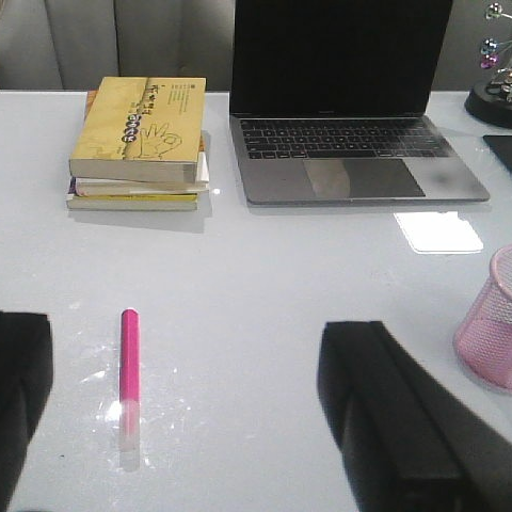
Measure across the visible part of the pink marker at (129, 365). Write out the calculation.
True size ≈ 12.5 cm
Edge pixels: (129, 308), (129, 450)
Size in the image = 450 - 308 = 142 px
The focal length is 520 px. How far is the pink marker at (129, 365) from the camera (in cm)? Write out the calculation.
Depth = focal length × true size / size in the image = 520 × 12.5 / 142 = 45.8 cm
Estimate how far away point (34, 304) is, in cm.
51.0
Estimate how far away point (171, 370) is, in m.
0.46
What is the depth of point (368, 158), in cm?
70.5
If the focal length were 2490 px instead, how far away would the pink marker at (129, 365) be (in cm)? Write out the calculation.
Depth = focal length × true size / size in the image = 2490 × 12.5 / 142 = 219.2 cm
